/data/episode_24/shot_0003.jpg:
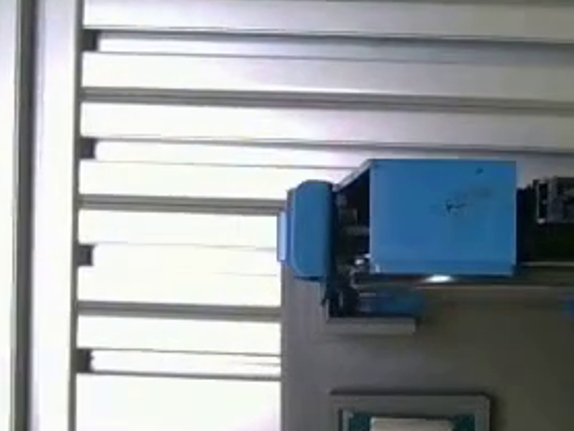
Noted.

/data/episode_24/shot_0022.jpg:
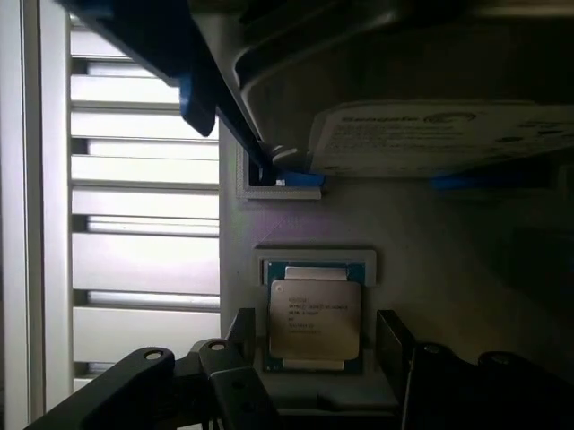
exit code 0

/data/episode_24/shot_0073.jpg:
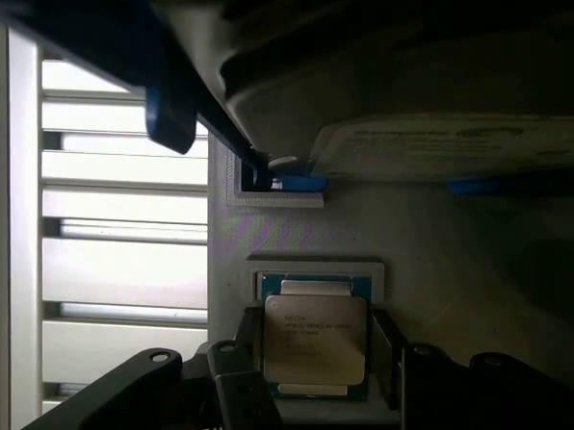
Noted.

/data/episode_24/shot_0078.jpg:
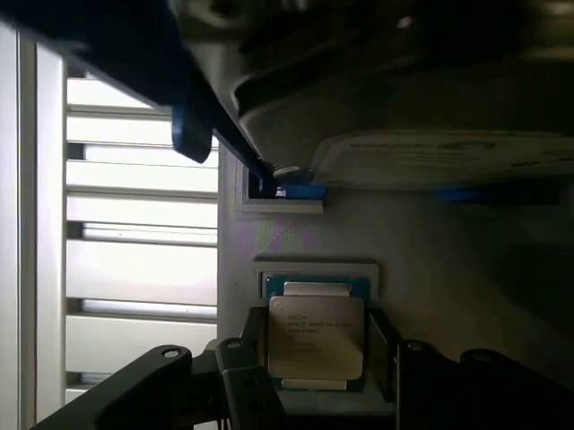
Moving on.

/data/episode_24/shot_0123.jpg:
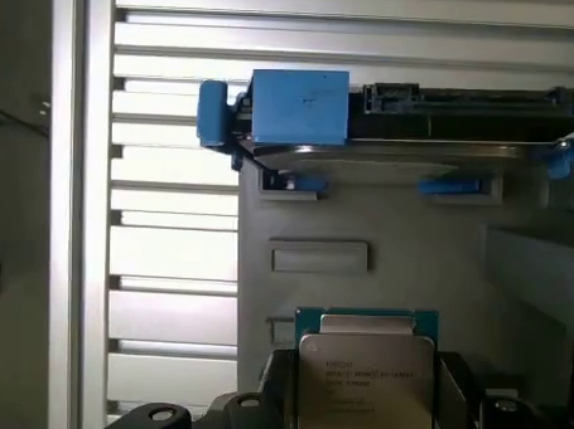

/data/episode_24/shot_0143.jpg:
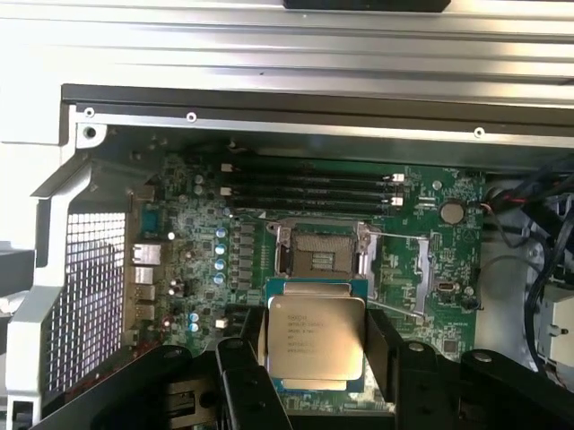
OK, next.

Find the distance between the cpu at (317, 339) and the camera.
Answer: 5.6 inches
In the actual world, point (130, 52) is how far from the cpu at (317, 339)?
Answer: 13.4 inches
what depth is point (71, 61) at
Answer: 13.8 inches
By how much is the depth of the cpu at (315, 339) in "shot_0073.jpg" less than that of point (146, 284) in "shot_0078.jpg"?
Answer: 1.0 inches
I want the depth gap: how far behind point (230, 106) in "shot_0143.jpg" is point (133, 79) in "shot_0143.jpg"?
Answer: 7.0 inches
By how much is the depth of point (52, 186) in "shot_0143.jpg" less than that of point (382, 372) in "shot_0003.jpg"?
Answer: 4.2 inches
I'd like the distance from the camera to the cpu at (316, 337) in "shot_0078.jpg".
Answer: 5.8 inches
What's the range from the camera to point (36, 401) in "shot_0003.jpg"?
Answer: 12.3 inches
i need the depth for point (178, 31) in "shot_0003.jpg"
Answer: 12.5 inches
